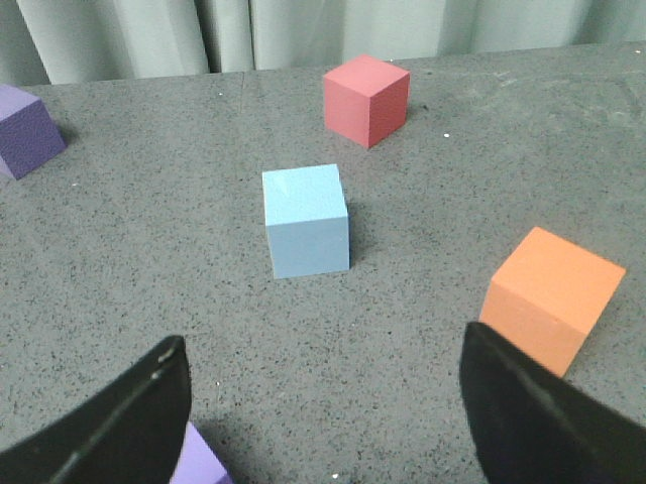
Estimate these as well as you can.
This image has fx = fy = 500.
The alignment correction needed for the red cube at (366, 90) in the tool frame is 4 cm right and 3 cm up.
In the gripper's forward direction, the gap from the tips to the red cube at (366, 90) measures 39 cm.
In the pointing direction, the distance still to close between the jaws and the orange cube at (550, 291) is 17 cm.
The remaining forward travel before the fingers are even with the blue block at (306, 211) is 24 cm.
